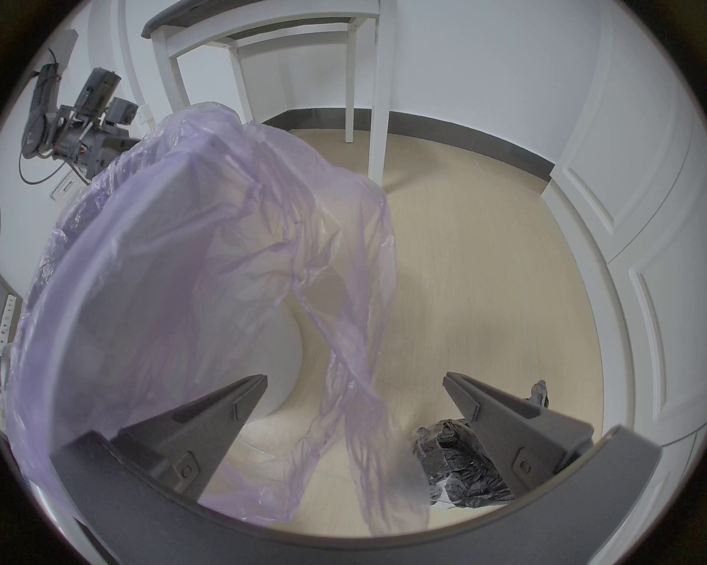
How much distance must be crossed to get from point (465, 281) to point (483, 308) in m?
0.05

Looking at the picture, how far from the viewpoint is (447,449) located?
9.7cm

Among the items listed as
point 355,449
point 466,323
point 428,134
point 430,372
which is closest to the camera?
point 355,449

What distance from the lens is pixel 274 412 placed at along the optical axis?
7.89 inches

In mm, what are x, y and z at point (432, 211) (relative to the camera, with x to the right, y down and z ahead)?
(176, -159, 390)

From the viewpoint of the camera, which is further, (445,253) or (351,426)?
(445,253)

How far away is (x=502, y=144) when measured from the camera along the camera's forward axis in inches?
21.33

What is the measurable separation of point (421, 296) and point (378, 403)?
0.16 m

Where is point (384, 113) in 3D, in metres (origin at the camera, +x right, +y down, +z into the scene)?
(0.053, -0.287, 0.254)

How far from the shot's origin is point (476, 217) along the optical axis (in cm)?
38.7

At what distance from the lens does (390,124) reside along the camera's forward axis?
0.63 m

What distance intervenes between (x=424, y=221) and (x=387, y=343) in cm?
26.3

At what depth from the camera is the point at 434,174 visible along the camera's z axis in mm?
483

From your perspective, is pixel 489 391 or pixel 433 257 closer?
pixel 489 391

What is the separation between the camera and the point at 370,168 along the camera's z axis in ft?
1.17

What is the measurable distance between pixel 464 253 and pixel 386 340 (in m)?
0.23

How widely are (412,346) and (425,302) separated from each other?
7.1 centimetres

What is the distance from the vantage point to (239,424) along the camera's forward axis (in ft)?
0.20

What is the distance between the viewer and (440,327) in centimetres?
25.8

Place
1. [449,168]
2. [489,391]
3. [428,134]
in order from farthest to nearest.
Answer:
1. [428,134]
2. [449,168]
3. [489,391]

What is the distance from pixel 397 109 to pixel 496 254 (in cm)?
67.5

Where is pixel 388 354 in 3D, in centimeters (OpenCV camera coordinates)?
(4.6, 9.5, 24.0)
